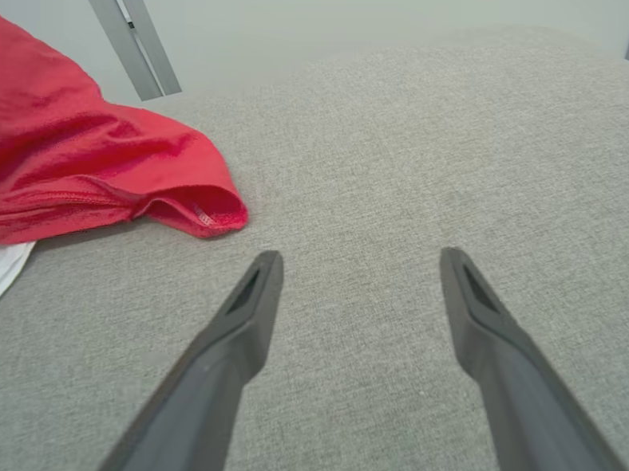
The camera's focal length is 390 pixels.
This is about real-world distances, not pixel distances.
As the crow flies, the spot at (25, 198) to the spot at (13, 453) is 14.4 cm.
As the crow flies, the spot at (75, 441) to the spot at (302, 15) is 69.8 cm.
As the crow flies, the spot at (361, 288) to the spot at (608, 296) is 11.2 cm.
